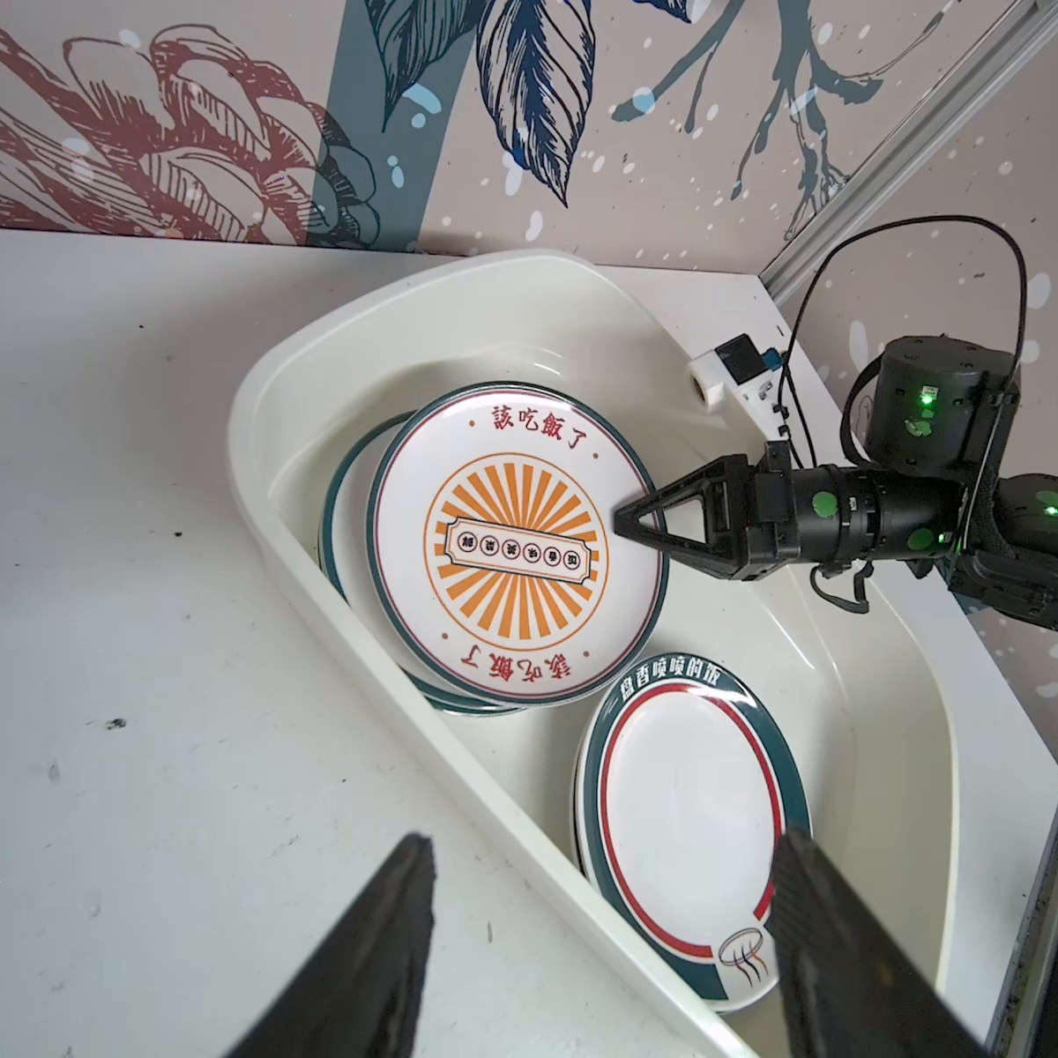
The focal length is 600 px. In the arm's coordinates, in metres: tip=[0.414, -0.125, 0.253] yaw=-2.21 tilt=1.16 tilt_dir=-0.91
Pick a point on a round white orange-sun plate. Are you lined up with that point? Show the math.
Round white orange-sun plate: at (520, 597)
Where the gripper would land if lowered straight down: (308, 933)
Error right in the image ≈ 0.074 m
Error up in the image ≈ 0.160 m
Image right, in the arm's axes = (cos(yaw), sin(yaw)) = (cos(-2.21), sin(-2.21)) = (-0.597, -0.803)
Image up, in the arm's axes = (-sin(yaw), cos(yaw)) = (0.803, -0.597)
Move = error right · image right + error up · image up = 0.074 · (-0.597, -0.803) + 0.160 · (0.803, -0.597) = (0.084, -0.155) m
New position = tip + move = (0.414, -0.125) + (0.084, -0.155) = (0.498, -0.280) m
Length of the move = √(0.084² + (-0.155)²) = 0.176 m
Lined up (within 0.02 m)? 0.176 ≥ 0.02, so no
